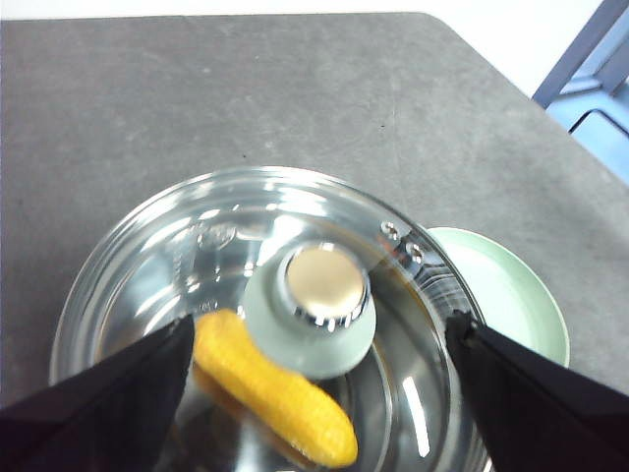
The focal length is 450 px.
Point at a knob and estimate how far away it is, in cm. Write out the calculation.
Location: (319, 296)
Endpoints: (285, 256), (360, 313)
Apparent span = √((360 − 285)² + (313 − 256)²) = 94 px
Physical span ≈ 4.5 cm
Distance from the camera = focal length × physical span ÷ apparent span = 450 × 4.5 ÷ 94 = 21.5 cm
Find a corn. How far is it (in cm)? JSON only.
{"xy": [270, 388], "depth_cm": 28.0}
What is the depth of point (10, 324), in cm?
34.5
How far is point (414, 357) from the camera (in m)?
0.31
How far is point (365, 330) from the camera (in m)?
0.23
